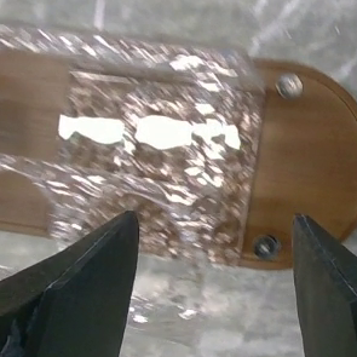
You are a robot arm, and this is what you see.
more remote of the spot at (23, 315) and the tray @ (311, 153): the tray @ (311, 153)
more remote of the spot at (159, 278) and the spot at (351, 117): the spot at (159, 278)
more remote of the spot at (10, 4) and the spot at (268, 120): the spot at (10, 4)
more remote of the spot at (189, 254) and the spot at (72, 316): the spot at (189, 254)
